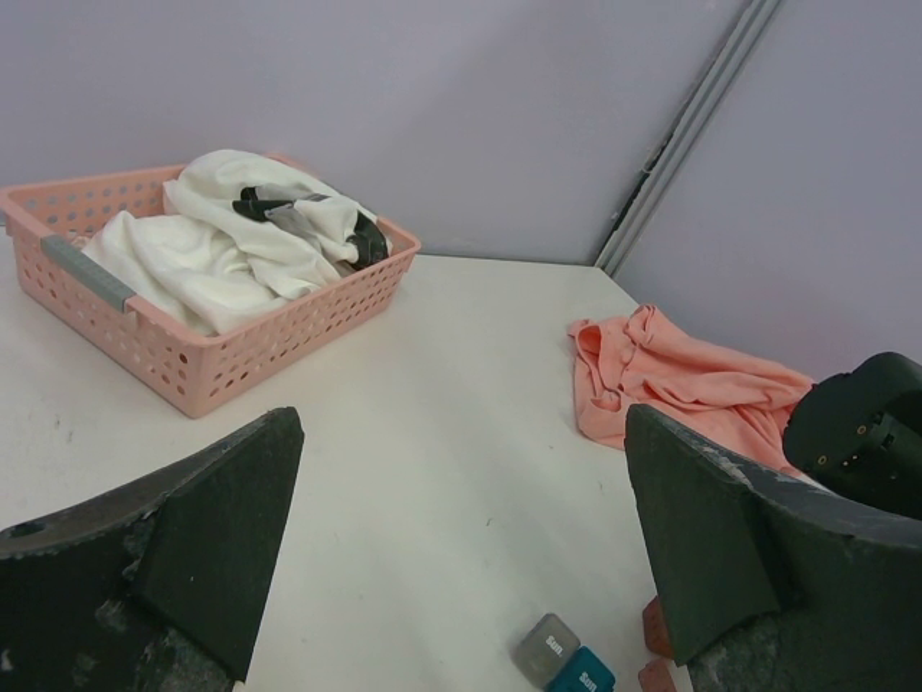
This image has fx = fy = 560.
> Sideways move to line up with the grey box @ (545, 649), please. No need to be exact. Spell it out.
Right: five centimetres.
